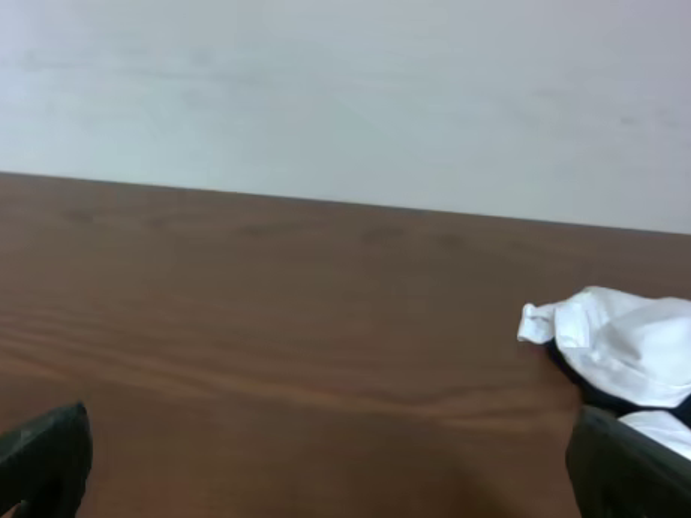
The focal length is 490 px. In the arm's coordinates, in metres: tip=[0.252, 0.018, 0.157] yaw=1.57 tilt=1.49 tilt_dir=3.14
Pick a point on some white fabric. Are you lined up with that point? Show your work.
White fabric: pixel (648, 346)
Where the gripper would land if lowered straight down: below the image
Error right in the image ≈ 0.199 m
Error up in the image ≈ 0.172 m
Image right, in the arm's axes = (cos(yaw), sin(yaw)) = (cos(1.57), sin(1.57)) = (0.001, 1.000)
Image up, in the arm's axes = (-sin(yaw), cos(yaw)) = (-1.000, 0.001)
Move = error right × image right + error up × image up = 0.199 × (0.001, 1.000) + 0.172 × (-1.000, 0.001) = (-0.172, 0.199) m
New position = tip + move = (0.252, 0.018) + (-0.172, 0.199) = (0.080, 0.217) m
Distance to move = √((-0.172)² + 0.199²) = 0.263 m
Lined up (within 0.02 m)? 0.263 ≥ 0.02, so no
